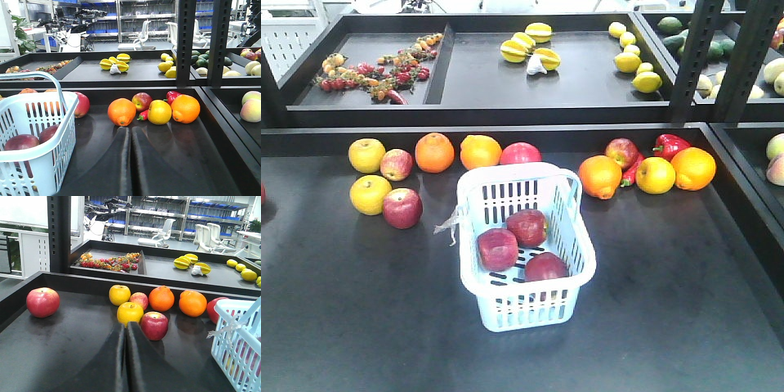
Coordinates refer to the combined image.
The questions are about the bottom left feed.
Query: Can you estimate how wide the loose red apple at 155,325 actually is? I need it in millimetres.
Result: I'd say 78 millimetres.
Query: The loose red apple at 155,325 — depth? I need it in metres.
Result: Somewhere near 0.559 metres.
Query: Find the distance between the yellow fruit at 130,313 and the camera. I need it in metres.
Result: About 0.601 metres.
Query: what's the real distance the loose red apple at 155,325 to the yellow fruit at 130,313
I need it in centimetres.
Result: Approximately 8.3 centimetres.
